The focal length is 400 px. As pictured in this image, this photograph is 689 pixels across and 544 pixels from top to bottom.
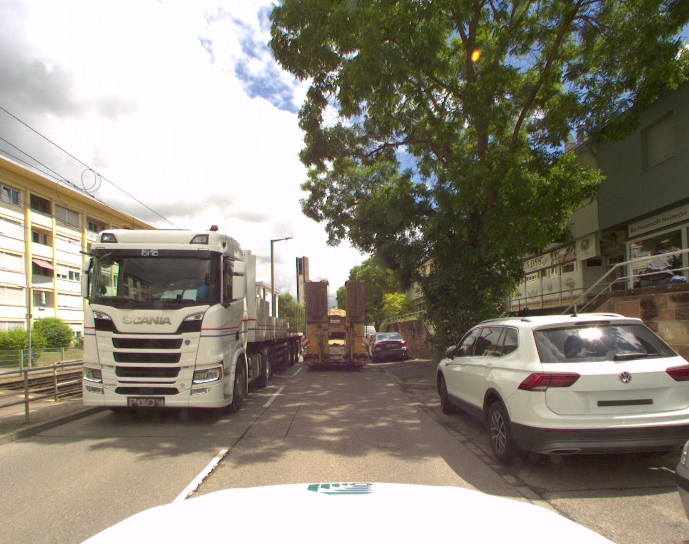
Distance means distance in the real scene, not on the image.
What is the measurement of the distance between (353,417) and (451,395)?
174 centimetres

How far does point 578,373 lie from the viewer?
3757mm

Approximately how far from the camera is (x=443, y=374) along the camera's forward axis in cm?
701

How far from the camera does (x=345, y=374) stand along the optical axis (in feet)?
47.2

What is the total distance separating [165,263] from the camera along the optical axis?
28.9 ft

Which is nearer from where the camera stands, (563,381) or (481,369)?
(563,381)

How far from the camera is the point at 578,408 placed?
3.77m

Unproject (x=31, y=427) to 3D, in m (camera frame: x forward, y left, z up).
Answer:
(5.82, 4.79, -2.35)

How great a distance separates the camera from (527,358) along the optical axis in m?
4.14

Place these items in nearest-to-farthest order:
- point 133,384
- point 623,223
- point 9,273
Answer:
point 133,384 → point 623,223 → point 9,273

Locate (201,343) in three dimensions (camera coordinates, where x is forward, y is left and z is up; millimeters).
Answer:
(6824, 2461, -1219)

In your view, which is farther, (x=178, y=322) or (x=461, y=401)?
(x=178, y=322)

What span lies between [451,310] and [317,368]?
6.60 metres

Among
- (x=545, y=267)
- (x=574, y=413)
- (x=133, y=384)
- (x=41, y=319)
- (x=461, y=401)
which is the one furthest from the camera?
(x=41, y=319)

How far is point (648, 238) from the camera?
12.9 metres

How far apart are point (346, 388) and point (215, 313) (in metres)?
4.98

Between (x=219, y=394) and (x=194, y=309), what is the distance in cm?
153

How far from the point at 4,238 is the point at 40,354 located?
15.5m

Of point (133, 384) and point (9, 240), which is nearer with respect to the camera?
point (133, 384)

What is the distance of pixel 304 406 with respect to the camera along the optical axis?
799 cm

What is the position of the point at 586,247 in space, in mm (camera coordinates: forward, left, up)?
(15412, -8959, 822)

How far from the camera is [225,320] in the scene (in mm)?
7038

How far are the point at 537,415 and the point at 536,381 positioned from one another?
1.06ft
